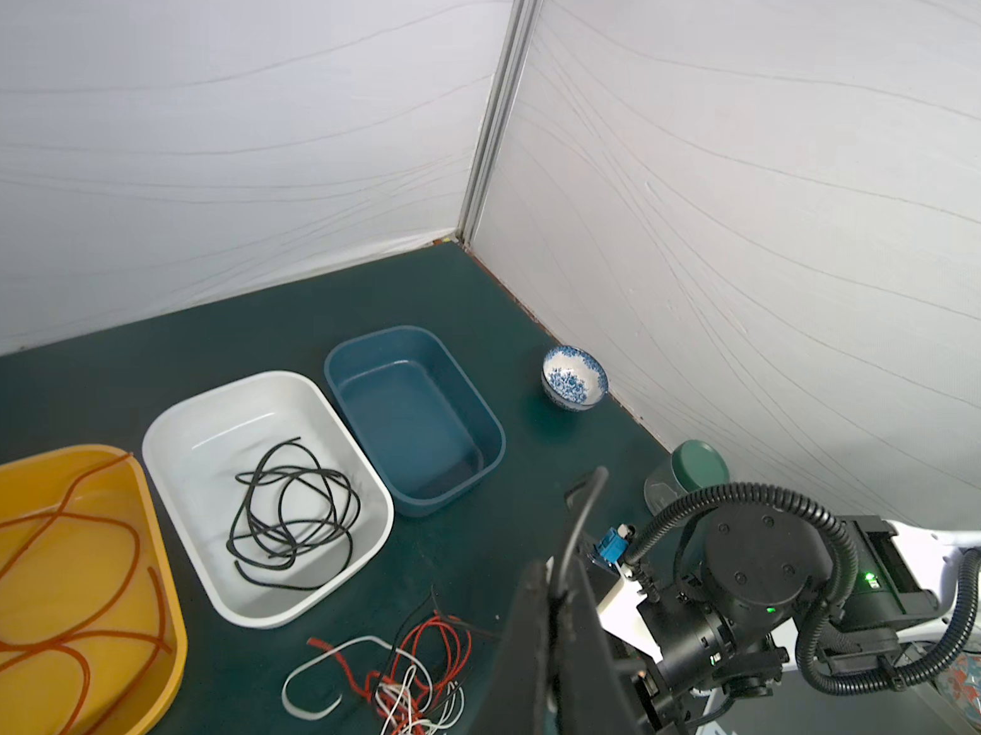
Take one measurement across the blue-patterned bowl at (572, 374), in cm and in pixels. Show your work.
Actual span ~ 11.5 cm
Edge pixels: (547, 353), (596, 403)
Span in the image = sqrt((596 - 547)**2 + (403 - 353)**2) = 70 px
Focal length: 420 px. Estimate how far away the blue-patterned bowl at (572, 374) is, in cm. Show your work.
Distance = focal length * actual span / span in the image = 420 * 11.5 / 70 = 69.0 cm
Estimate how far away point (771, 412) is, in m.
0.66
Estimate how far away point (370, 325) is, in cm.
68.8
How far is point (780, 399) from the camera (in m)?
0.65
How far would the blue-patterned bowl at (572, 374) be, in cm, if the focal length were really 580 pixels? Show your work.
Distance = focal length * actual span / span in the image = 580 * 11.5 / 70 = 95.3 cm
